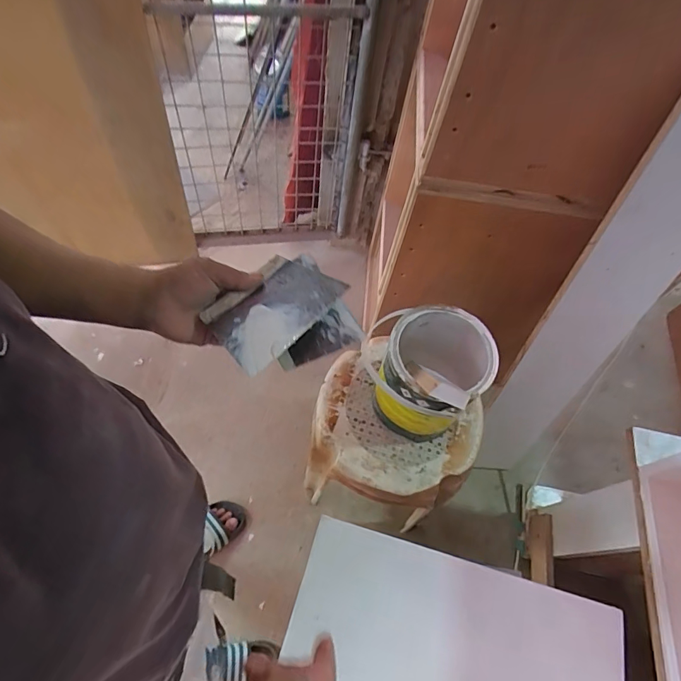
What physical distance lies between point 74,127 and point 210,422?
2.574 ft

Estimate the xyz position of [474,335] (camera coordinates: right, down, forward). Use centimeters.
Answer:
(21.6, -0.9, 72.6)

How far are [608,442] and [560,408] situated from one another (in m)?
0.239

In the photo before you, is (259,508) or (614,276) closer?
(614,276)

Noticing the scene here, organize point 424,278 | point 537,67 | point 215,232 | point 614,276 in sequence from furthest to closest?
point 215,232, point 424,278, point 614,276, point 537,67

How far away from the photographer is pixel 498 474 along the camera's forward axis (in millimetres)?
1219

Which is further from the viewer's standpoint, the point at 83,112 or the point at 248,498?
the point at 248,498

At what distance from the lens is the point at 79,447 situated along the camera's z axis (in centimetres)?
28.6

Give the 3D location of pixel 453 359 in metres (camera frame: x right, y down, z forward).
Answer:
(0.199, 0.033, 0.794)

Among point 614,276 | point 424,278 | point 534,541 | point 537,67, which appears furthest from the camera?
point 534,541

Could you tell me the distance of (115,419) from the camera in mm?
338

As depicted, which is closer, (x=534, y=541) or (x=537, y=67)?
(x=537, y=67)

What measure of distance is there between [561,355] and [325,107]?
0.821 m

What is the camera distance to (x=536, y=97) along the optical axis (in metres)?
0.555

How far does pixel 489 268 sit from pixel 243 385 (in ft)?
2.400

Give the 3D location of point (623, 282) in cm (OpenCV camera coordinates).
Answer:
(48.2, -10.0, 76.6)

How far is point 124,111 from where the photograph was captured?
100.6 centimetres

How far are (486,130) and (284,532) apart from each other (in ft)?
3.232

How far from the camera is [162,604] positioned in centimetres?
34.9

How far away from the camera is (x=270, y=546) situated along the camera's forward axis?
3.640 feet

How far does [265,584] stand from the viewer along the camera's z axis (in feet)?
3.455

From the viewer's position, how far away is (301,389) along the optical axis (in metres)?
1.240

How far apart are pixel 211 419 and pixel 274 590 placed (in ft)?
1.503
